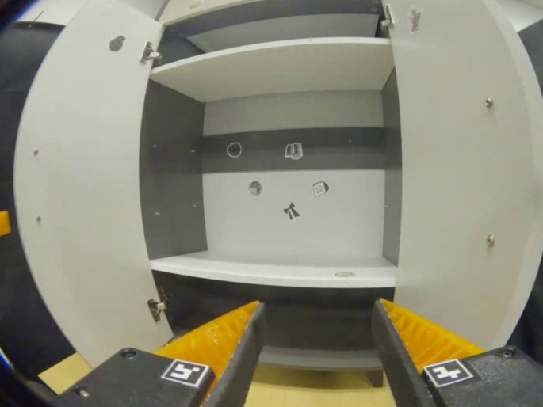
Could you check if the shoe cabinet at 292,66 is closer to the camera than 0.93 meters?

Yes

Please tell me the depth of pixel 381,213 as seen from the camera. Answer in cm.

Approx. 56.3 centimeters

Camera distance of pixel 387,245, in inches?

Approx. 20.3 inches

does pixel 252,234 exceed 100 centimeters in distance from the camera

No

